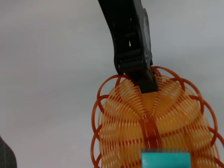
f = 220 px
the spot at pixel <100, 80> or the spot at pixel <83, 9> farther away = spot at pixel <83, 9>
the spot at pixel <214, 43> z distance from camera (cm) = 37
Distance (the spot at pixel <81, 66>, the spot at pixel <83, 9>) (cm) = 13
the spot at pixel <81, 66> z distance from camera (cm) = 41
